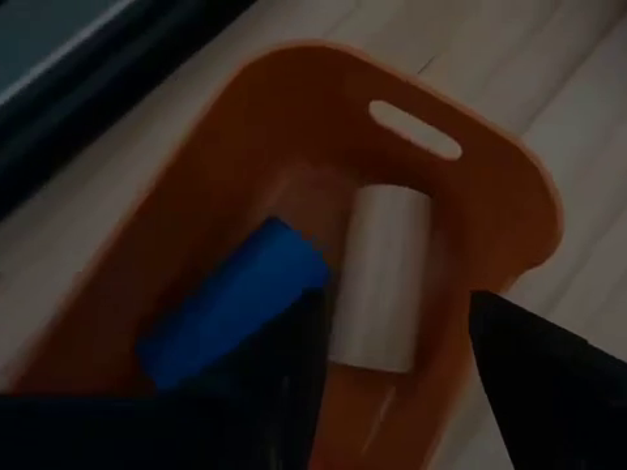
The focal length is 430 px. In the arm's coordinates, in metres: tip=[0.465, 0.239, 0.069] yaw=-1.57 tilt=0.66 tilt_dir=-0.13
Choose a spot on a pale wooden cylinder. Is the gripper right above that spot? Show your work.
Pale wooden cylinder: pixel (380, 293)
Where the gripper would land: (395, 321)
Gap right in the image ≈ -0.005 m
Gap up in the image ≈ 0.009 m
Image right, in the arm's axes = (cos(yaw), sin(yaw)) = (cos(-1.57), sin(-1.57)) = (0.001, -1.000)
Image up, in the arm's axes = (-sin(yaw), cos(yaw)) = (1.000, 0.001)
Move = gap right × image right + gap up × image up = -0.005 × (0.001, -1.000) + 0.009 × (1.000, 0.001) = (0.009, 0.005) m
Target = tip + move = (0.465, 0.239) + (0.009, 0.005) = (0.474, 0.244) m
Distance to move = √(0.009² + 0.005²) = 0.010 m
Lined up (within 0.02 m)? 0.010 < 0.02, so yes
